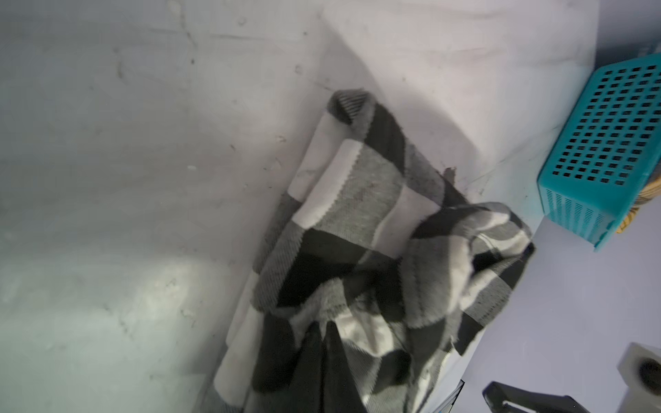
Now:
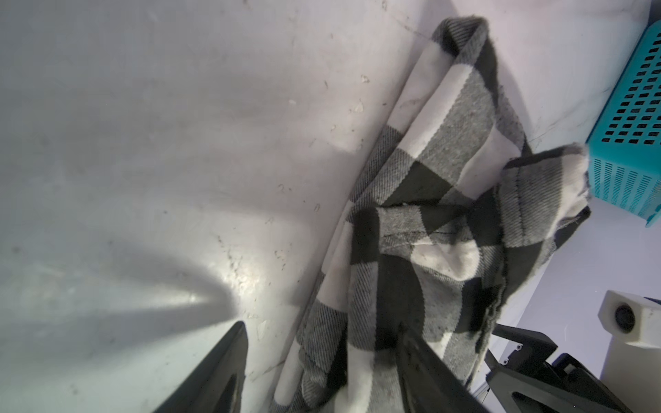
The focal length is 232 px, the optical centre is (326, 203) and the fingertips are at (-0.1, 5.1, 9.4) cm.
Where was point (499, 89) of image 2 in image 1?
[408, 150]
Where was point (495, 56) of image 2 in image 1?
[396, 124]
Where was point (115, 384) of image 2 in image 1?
out of view
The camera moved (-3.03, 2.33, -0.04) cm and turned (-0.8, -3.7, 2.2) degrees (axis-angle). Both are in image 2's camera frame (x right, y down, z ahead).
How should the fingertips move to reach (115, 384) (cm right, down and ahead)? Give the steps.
In image 1: out of view, so can't triangulate
Depth by eye: about 8.2 cm
Right of the camera: about -7.5 cm
Down from the camera: about 6.0 cm
From the fingertips = (right, down, depth) - fingertips = (-7.5, 6.0, 8.2) - (-0.1, 5.1, 9.4) = (-7.4, 0.9, -1.2) cm
Would closing now pinch that exact spot? no
